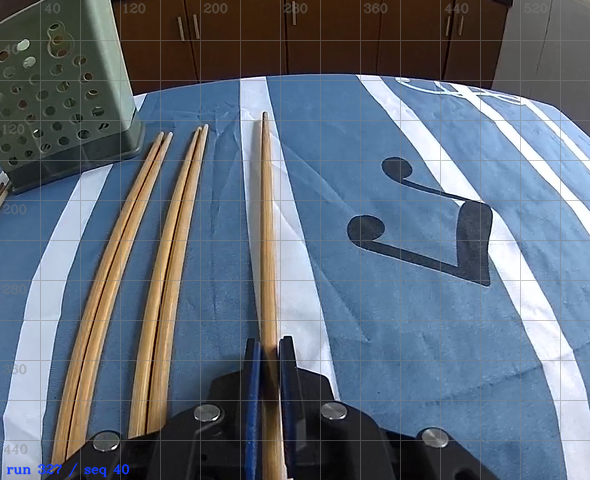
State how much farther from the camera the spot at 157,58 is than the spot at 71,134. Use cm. 85.7 cm
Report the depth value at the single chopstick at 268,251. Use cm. 15.5 cm
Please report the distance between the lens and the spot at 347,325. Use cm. 13.2 cm
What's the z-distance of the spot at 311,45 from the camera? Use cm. 116.1 cm
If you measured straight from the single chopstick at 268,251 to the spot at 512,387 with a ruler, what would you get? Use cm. 13.1 cm
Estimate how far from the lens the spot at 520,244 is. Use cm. 16.6 cm
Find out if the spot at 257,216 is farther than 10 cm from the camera yes
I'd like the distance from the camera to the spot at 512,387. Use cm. 10.9 cm
